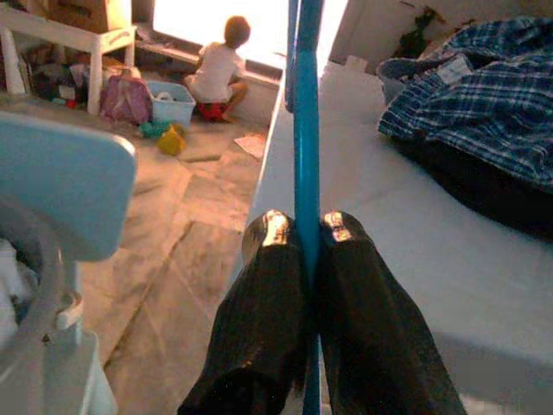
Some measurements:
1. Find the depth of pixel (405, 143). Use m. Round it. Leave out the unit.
0.39
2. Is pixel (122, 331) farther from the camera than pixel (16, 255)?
yes
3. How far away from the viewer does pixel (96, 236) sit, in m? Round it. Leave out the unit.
0.48
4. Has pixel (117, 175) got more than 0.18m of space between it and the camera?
yes
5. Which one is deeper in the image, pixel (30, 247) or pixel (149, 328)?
pixel (149, 328)
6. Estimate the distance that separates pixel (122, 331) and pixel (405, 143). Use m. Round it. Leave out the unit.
0.87
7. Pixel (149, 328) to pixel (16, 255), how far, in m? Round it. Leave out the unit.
0.67
